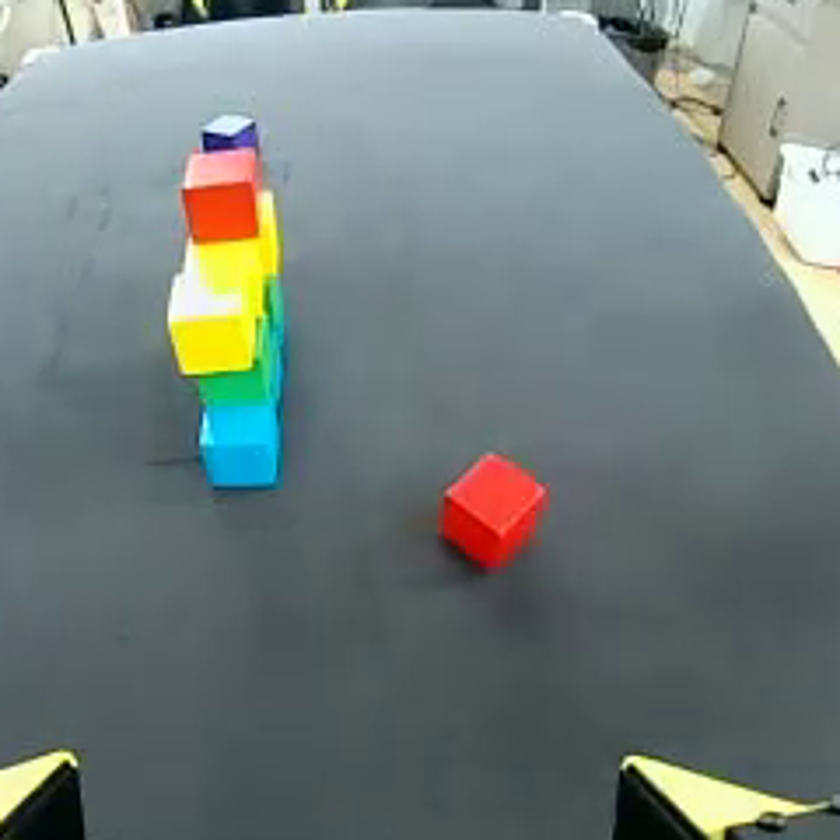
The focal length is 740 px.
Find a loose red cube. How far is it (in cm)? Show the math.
Position in the image: (495, 512)
Edge pixels: (452, 550), (529, 473)
Span in the image = √((529 − 452)² + (550 − 473)²) = 109 px
Physical span ≈ 4.6 cm
Distance from the camera = focal length × physical span / span in the image = 740 × 4.6 / 109 = 31.2 cm
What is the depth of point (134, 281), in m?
0.436
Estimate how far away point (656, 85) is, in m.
2.247
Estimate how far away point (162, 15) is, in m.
2.400
